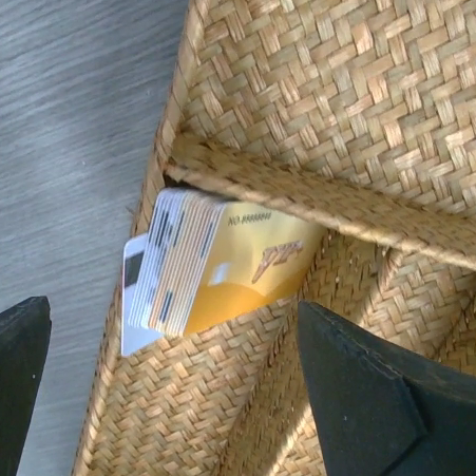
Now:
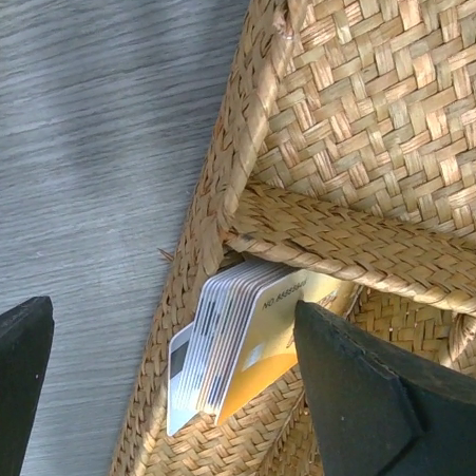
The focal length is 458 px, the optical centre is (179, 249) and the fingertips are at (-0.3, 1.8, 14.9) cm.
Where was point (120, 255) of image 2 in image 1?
[37, 229]
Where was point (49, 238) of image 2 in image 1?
out of view
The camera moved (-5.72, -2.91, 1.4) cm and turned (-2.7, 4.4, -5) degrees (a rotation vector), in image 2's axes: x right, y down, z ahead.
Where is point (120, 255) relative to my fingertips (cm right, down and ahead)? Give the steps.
Same point in image 1: (37, 229)
Lens distortion: small
With the camera's turn undone = (37, 229) rotated by (2.7, -4.4, 5) degrees = (0, 192)
Disparity in x = 0 - 120 = -120 px
Pixels from centre = 0 - 179 = -179 px
Depth = (focal length * move right - pixels from centre * move ahead) / disparity = (458 * (-5.72) - (-179) * 1.4) / (-120) = (-2619.76 - (-250.6)) / (-120) = -2369.16 / (-120) = 19.7 cm
Right of the camera = (x - centre x) * depth / focal length = (120 - 179) * 19.7 / 458 = -2.5 cm
Down from the camera = (y - centre y) * depth / focal length = (255 - 249) * 19.7 / 458 = 0.3 cm
From the fingertips = (right, down, depth) - fingertips = (-2.5, 0.3, 19.7) - (-0.3, 1.8, 14.9) = (-2.2, -1.5, 4.8) cm
If I closed now, would that point be between the fingertips? no
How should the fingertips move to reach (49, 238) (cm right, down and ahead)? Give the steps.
Same point in image 1: out of view, so can't triangulate
Depth by eye ≈ 19.3 cm
Right of the camera = (x - centre x) * depth / focal length = (49 - 179) * 19.3 / 458 = -5.5 cm
Down from the camera = (y - centre y) * depth / focal length = (238 - 249) * 19.3 / 458 = -0.5 cm
From the fingertips = (right, down, depth) - fingertips = (-5.5, -0.5, 19.3) - (-0.3, 1.8, 14.9) = (-5.2, -2.3, 4.4) cm
If I closed now, would that point be between the fingertips? no
